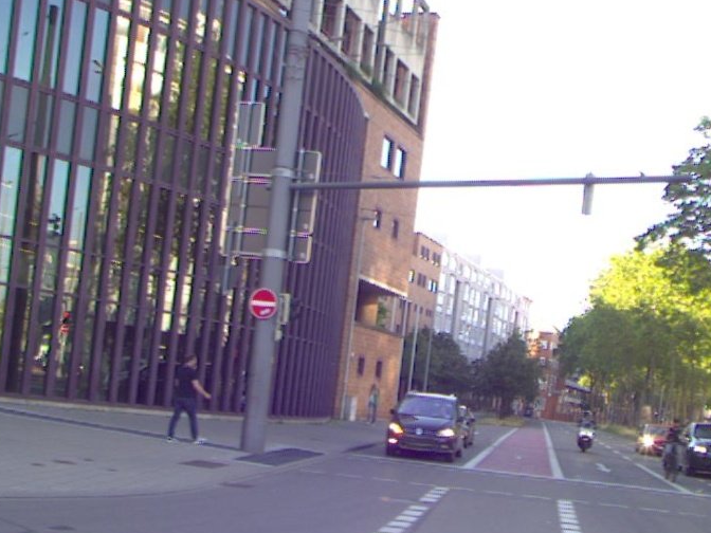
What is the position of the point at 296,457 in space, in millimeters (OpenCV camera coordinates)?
(-1322, 4158, 23289)

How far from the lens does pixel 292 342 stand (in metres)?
34.2

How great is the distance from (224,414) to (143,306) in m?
4.46

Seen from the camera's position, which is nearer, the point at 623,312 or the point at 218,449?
the point at 218,449

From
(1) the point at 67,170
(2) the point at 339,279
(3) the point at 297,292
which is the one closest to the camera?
(1) the point at 67,170

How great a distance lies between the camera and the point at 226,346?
101 ft

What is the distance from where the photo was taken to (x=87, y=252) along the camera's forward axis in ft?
87.8

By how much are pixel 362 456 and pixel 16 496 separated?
49.1ft

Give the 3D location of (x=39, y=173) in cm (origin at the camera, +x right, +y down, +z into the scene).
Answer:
(-855, -231, 2927)

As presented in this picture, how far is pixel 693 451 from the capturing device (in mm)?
31847

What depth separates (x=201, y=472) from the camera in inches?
690

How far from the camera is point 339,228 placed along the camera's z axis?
38.2m

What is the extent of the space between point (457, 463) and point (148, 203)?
10616mm

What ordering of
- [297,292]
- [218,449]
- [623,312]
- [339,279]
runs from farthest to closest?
[623,312] → [339,279] → [297,292] → [218,449]

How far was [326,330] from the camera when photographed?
124ft

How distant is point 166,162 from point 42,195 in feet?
12.8

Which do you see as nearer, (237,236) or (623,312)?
(237,236)

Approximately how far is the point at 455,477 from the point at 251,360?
11.0m

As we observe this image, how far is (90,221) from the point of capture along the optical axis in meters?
26.9

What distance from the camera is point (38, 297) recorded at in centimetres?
2593

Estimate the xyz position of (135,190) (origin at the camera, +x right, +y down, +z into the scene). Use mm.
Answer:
(-5674, -1804, 27880)

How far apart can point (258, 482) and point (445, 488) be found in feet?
13.2
